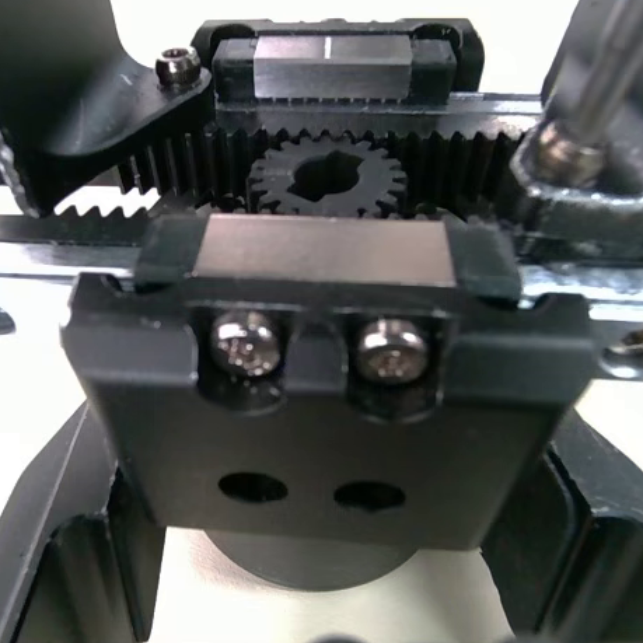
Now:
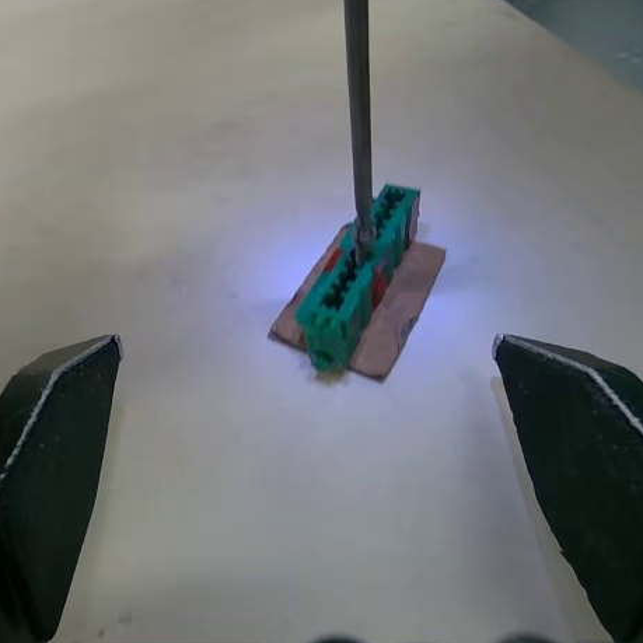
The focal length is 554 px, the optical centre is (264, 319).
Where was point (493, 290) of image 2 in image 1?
out of view
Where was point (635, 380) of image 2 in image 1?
on the gripper
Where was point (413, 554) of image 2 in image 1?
out of view
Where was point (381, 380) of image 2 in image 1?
out of view
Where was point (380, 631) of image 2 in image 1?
out of view
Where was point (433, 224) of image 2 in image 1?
out of view
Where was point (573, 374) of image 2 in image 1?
on the gripper
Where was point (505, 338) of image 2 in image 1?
out of view
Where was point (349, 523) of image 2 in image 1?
out of view
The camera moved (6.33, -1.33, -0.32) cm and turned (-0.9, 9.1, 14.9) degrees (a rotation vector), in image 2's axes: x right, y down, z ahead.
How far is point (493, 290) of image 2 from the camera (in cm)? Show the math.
In image 1: out of view, so can't triangulate
Estimated depth ≈ 12.1 cm
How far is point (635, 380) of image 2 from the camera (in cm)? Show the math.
In image 1: it moves with the camera, so can't triangulate
Estimated depth ≈ 7.2 cm
